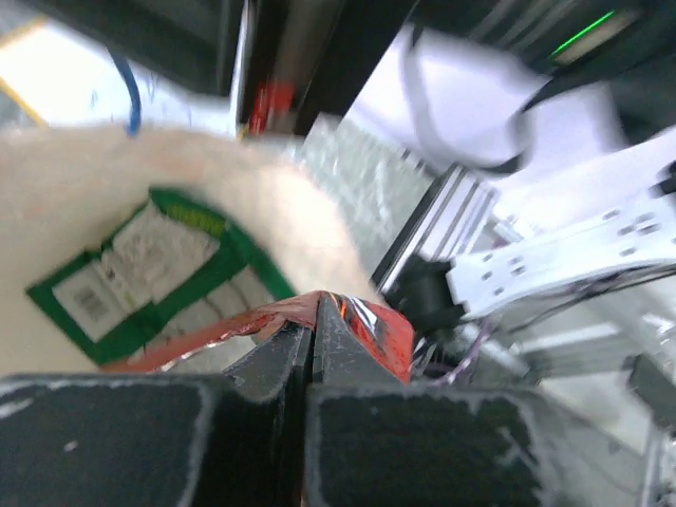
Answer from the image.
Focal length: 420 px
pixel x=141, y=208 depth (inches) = 16.4
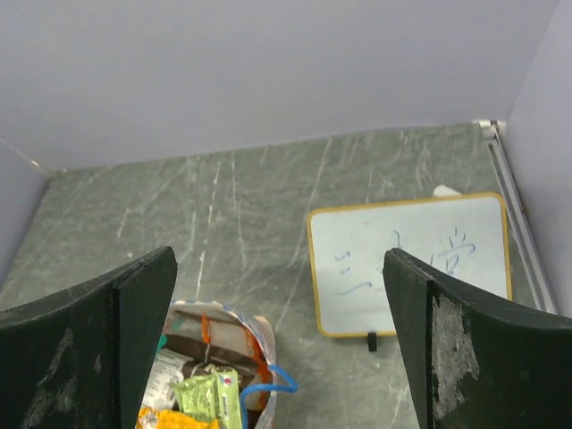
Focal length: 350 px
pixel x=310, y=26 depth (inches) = 23.3
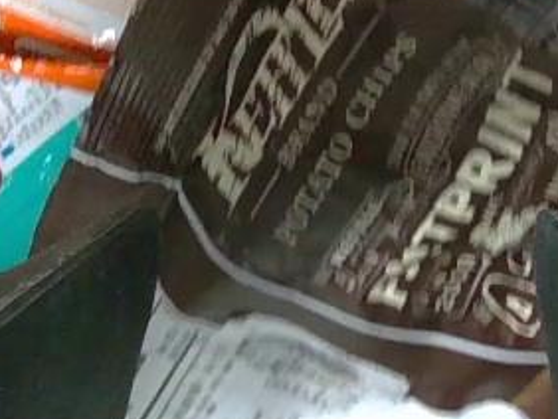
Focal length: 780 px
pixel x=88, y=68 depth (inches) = 7.3
